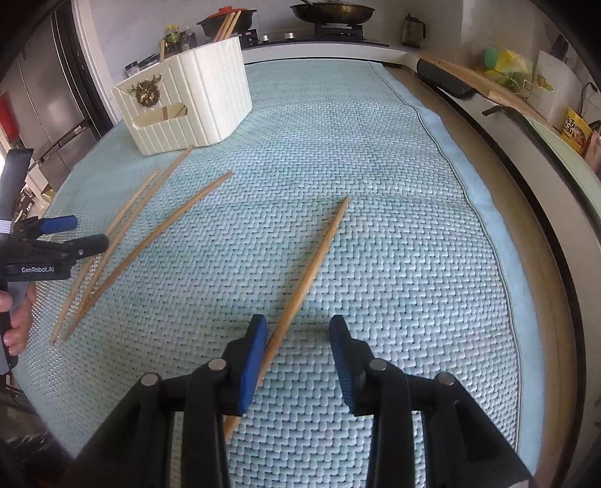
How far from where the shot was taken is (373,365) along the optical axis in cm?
7.3

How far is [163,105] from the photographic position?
0.619ft

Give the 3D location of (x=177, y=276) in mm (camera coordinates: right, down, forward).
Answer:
(-88, 12, 153)

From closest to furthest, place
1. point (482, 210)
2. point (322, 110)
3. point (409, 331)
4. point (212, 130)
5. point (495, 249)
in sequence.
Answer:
point (409, 331) < point (495, 249) < point (482, 210) < point (212, 130) < point (322, 110)

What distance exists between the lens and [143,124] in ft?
0.70

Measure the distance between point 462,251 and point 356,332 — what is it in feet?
0.35

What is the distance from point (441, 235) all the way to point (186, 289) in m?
0.19

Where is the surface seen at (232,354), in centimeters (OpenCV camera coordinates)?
(-2.5, 3.7, 8.2)

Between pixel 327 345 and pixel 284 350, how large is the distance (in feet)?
0.08

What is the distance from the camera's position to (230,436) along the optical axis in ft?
0.32

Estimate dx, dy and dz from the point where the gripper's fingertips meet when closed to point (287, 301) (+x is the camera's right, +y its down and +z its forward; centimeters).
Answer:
(-0.7, -1.1, 0.9)

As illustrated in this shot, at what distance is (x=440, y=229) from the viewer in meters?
0.15

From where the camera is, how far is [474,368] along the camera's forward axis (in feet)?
0.33

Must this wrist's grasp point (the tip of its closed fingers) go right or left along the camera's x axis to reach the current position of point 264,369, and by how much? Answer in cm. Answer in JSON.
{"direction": "left", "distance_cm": 1.9}

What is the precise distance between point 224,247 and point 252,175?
83mm

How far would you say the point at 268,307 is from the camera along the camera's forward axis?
13.7 centimetres

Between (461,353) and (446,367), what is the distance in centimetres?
1.5

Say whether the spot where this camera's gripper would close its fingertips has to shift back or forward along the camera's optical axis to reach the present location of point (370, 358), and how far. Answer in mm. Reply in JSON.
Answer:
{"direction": "back", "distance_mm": 51}

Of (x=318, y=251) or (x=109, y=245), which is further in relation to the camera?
(x=109, y=245)

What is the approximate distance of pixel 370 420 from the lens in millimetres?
97

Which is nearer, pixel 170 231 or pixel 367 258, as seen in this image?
pixel 367 258

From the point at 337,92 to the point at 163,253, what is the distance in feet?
1.19

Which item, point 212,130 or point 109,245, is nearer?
point 109,245

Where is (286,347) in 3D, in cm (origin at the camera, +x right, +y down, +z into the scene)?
(-0.6, 5.0, 12.4)

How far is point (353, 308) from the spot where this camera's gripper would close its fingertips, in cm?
3.3

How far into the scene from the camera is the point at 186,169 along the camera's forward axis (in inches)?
8.60

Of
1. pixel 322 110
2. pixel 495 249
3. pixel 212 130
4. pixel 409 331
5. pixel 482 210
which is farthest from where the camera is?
pixel 322 110
